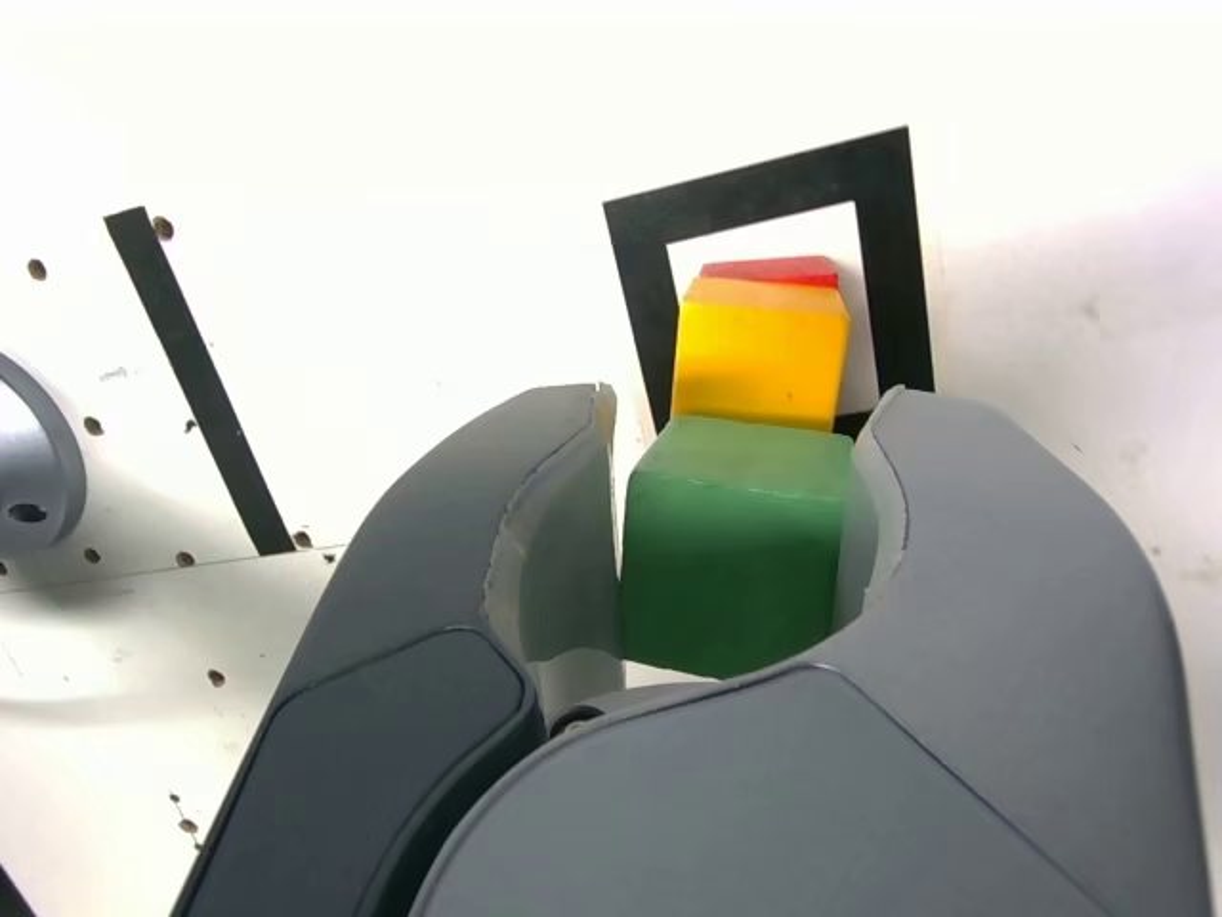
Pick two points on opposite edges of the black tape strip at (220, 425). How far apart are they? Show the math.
Actual size ≈ 14.7 cm
Endpoints: (123, 213), (278, 550)
Size in pixels = sqrt((278 - 123)^2 + (550 - 213)^2) = 371 px
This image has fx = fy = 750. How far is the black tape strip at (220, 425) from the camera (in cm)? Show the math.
Depth = focal length * actual size / size in pixels = 750 * 14.7 / 371 = 29.7 cm
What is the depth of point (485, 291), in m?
0.27
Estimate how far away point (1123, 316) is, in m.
0.23
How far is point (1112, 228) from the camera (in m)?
0.23
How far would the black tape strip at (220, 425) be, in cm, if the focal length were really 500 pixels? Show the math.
Depth = focal length * actual size / size in pixels = 500 * 14.7 / 371 = 19.8 cm
